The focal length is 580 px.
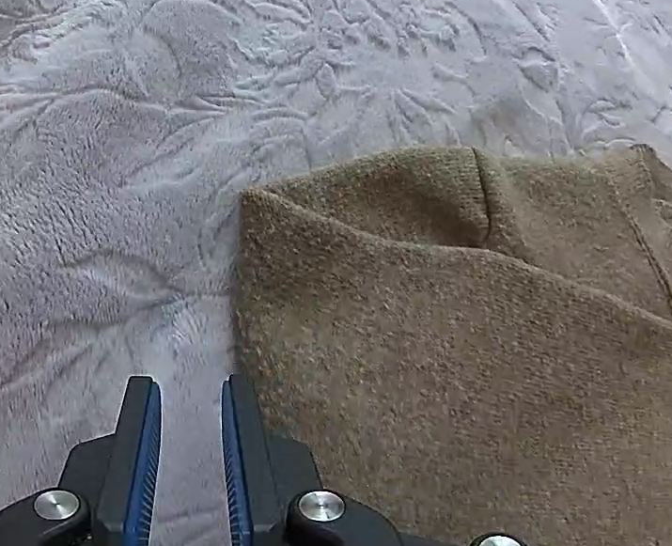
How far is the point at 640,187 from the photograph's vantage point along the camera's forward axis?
0.243 m

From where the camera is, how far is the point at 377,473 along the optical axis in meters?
0.140

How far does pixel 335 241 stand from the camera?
16.3 cm

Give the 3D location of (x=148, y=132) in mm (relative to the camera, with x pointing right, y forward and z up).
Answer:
(-56, 167, 43)

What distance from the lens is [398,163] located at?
0.637ft

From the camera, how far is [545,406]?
0.552 ft

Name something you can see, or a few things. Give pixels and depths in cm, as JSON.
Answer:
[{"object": "olive-brown knit sweater", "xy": [517, 355], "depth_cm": 17.1}, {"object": "lilac bed cover", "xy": [0, 128], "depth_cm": 14.6}]

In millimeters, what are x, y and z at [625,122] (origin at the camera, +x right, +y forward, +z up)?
(157, 273, 74)

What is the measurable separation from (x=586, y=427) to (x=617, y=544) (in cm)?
4.4

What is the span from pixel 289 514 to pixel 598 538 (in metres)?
0.139

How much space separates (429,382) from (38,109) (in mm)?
139

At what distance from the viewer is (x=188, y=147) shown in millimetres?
172

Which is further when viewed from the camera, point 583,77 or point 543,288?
point 583,77

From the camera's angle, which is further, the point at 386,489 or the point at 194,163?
the point at 194,163

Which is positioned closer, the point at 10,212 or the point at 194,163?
the point at 10,212

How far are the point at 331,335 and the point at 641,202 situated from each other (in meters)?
0.177

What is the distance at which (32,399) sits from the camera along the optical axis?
5.07 inches

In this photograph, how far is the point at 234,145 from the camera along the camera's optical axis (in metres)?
0.180
